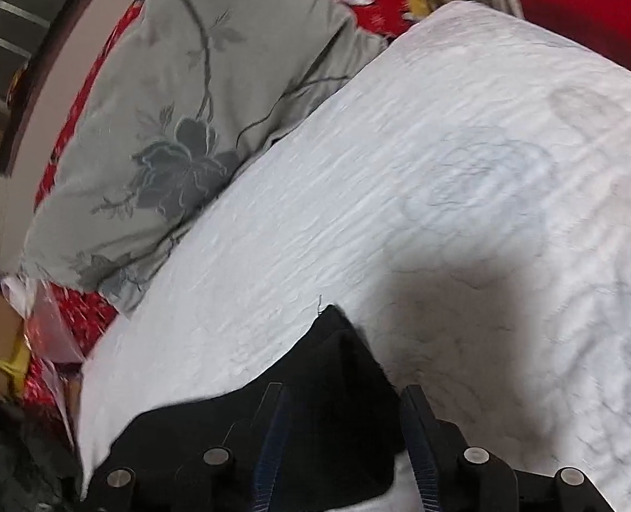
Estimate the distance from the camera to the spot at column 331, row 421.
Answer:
18 cm
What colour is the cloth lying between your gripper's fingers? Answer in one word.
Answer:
Black
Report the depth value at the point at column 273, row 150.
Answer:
40 cm
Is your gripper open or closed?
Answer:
Your gripper is open, with its two fingers apart.
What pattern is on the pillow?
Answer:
Flowers with stems and leaves
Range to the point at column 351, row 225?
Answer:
24 cm
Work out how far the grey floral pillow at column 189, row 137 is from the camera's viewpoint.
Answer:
38 cm
